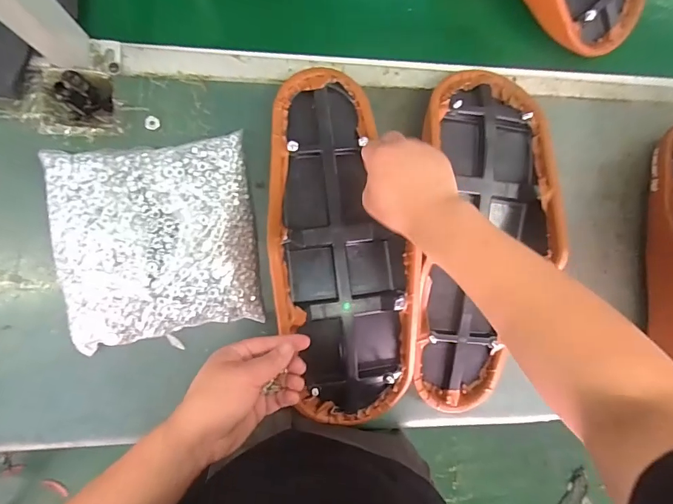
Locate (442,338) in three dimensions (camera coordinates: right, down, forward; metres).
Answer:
(0.145, 0.119, 0.571)

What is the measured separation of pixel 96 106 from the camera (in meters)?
0.570

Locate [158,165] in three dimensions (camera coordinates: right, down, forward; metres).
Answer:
(-0.223, -0.109, 0.522)

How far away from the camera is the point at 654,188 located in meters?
0.637

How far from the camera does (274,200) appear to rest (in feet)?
1.703

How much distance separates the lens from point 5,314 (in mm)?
544

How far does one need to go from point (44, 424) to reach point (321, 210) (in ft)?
1.552

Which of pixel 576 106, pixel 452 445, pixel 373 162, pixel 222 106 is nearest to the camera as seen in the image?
pixel 373 162

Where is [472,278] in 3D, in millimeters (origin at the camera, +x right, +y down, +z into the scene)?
(115, 23, 354)

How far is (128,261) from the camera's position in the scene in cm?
50.9

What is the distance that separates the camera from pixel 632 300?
26.20 inches

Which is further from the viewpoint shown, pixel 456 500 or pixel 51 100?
pixel 456 500

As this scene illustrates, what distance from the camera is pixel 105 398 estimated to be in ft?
1.876

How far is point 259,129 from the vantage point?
0.581 m

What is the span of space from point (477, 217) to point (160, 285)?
378mm

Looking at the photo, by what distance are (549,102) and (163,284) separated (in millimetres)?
615

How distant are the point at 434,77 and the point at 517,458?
1.402m

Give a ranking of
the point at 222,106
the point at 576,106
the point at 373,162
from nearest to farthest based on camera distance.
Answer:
the point at 373,162 < the point at 222,106 < the point at 576,106

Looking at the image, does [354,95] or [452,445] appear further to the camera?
[452,445]

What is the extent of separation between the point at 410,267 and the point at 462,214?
0.142 m

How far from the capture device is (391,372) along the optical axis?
571 mm

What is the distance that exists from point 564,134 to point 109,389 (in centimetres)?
76.1

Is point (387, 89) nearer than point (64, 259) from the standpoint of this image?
No
